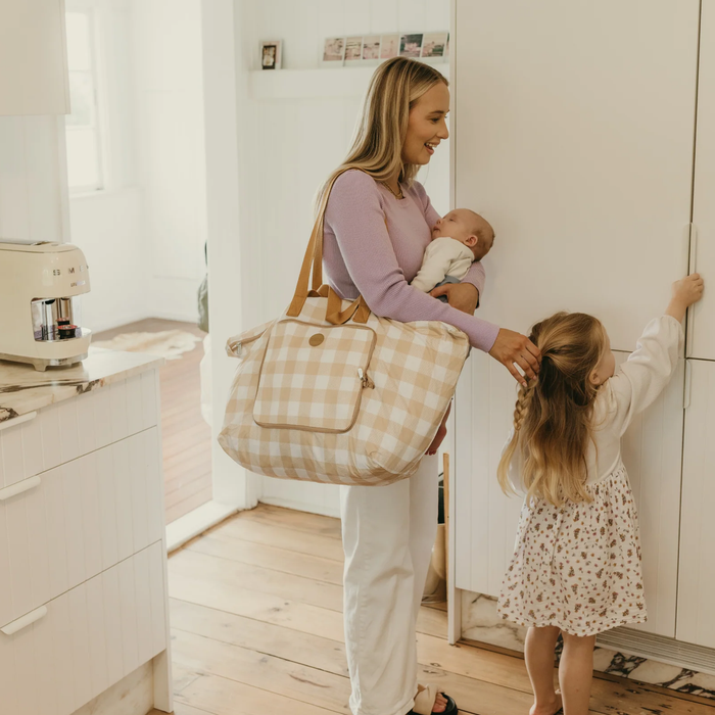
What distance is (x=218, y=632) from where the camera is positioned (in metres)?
2.49

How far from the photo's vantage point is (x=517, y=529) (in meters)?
2.23

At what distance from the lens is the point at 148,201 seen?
636 centimetres

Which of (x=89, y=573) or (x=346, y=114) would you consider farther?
(x=346, y=114)

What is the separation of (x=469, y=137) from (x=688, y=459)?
922 mm

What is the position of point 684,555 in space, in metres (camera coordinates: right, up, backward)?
(0.77, -0.47, -2.06)

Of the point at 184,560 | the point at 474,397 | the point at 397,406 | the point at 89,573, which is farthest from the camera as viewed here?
the point at 184,560

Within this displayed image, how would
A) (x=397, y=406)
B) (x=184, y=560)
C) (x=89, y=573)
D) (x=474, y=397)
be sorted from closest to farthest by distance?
(x=397, y=406), (x=89, y=573), (x=474, y=397), (x=184, y=560)

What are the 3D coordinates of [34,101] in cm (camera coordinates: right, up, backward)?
(-71, 56, -190)

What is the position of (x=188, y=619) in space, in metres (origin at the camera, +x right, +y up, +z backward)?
(-0.50, -0.77, -2.57)

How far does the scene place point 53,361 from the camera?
1.90 metres

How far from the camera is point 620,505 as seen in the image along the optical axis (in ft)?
6.37

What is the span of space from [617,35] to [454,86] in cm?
40

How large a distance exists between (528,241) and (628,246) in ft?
0.78

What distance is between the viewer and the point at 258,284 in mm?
3211

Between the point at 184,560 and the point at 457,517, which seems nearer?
the point at 457,517

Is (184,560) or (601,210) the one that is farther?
(184,560)

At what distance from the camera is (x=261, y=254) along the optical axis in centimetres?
318

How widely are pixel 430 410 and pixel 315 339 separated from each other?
0.87 ft

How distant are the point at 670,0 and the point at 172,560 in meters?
2.22

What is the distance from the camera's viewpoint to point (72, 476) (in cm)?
184

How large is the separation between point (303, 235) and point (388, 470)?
162 centimetres

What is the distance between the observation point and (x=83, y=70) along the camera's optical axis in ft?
19.6
